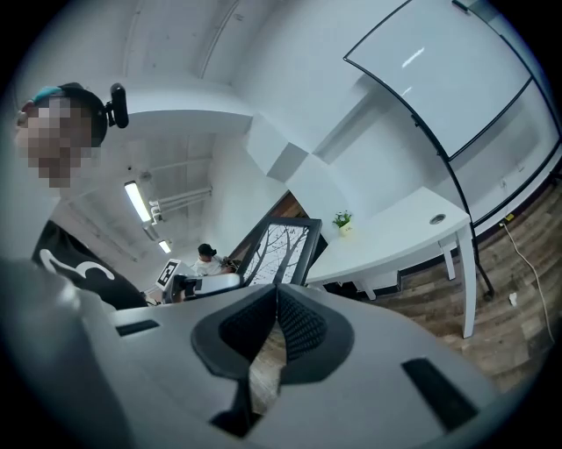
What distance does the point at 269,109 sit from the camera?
1.144 m

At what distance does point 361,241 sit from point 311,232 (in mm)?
618

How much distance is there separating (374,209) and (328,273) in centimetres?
80.4

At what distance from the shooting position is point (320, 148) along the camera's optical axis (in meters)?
1.080

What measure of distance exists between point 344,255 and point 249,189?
1.624 m

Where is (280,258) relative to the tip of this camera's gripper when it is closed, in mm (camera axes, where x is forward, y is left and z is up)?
(94, -7, -2)

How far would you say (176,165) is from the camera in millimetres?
2007

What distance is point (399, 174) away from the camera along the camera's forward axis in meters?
0.784

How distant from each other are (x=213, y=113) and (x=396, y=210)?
1.558m

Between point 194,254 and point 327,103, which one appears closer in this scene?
point 327,103

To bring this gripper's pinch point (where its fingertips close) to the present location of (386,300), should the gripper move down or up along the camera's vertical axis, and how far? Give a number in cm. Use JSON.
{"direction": "down", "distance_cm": 64.1}

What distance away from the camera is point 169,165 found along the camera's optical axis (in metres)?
1.914

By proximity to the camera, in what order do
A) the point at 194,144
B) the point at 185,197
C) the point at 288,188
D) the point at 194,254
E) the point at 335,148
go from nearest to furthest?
1. the point at 335,148
2. the point at 288,188
3. the point at 194,144
4. the point at 185,197
5. the point at 194,254

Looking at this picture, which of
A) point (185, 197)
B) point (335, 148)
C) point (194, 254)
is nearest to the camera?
point (335, 148)

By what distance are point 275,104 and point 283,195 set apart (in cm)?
97.9

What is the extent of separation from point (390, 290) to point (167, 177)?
381.5cm

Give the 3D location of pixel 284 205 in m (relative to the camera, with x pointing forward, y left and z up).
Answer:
(1.738, -0.055, 0.222)

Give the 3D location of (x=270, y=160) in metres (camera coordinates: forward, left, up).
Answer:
(1.159, 0.099, 0.578)

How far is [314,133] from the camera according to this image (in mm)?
977

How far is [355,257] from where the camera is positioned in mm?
567

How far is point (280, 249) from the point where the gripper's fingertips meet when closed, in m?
0.104

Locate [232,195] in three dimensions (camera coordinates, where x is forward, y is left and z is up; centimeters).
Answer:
(231.2, 88.2, 48.2)

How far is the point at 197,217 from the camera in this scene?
4035mm

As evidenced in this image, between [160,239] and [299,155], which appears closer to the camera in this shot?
[299,155]

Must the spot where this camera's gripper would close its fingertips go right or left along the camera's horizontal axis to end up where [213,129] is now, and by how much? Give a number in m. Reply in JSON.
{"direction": "left", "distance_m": 0.616}

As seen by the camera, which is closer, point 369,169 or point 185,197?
point 369,169

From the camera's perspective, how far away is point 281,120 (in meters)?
1.114
